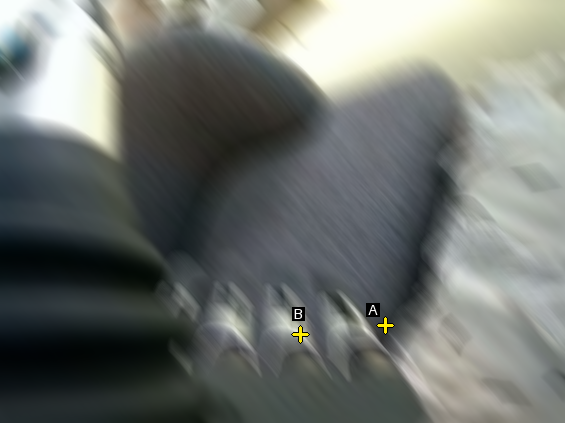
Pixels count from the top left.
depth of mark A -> Maybe 39.1 centimetres.
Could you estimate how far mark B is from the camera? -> I'd say 12.5 centimetres.
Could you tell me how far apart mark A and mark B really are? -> 29.8 centimetres or so.
